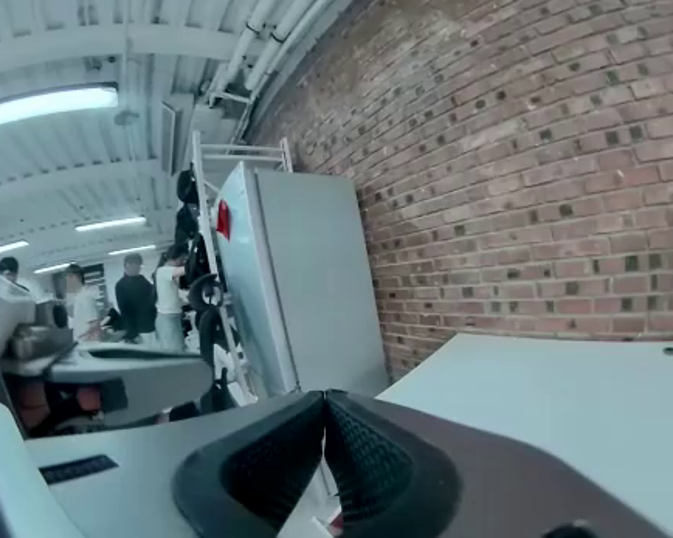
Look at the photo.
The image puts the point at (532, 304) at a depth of 66.0 cm.
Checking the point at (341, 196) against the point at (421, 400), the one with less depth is the point at (421, 400).
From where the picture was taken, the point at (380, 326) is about 119.4 cm away.
